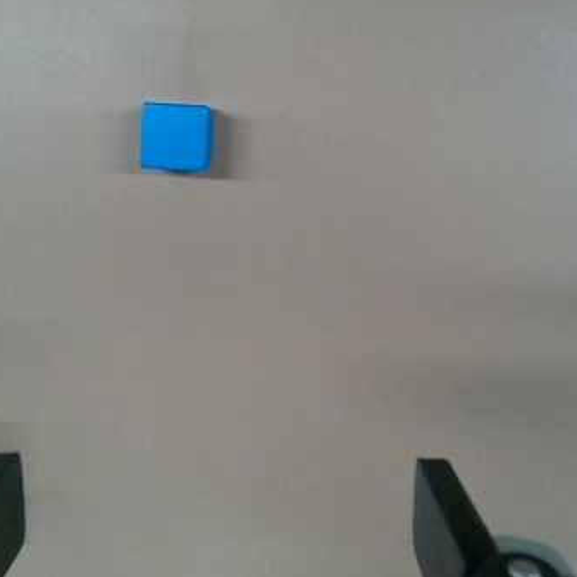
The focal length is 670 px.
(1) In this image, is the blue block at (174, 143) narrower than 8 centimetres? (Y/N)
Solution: Y
